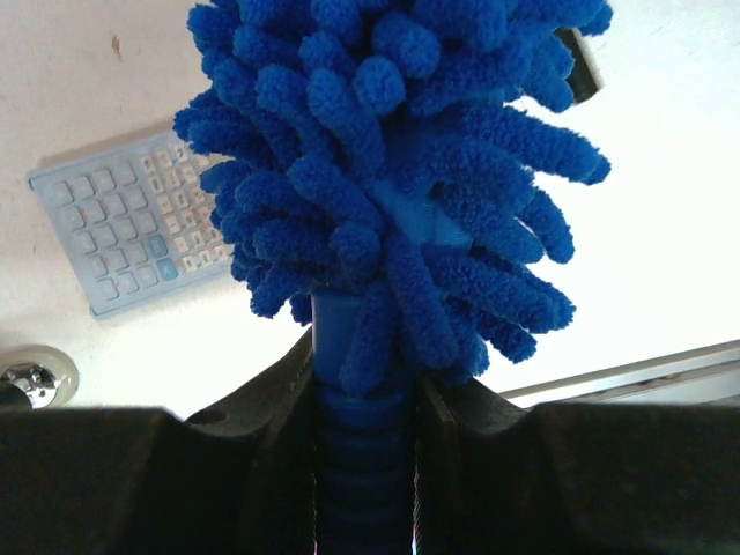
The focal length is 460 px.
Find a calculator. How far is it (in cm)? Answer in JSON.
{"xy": [127, 207], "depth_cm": 22.9}
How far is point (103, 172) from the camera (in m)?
0.22
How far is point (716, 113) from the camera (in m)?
0.29
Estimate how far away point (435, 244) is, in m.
0.09
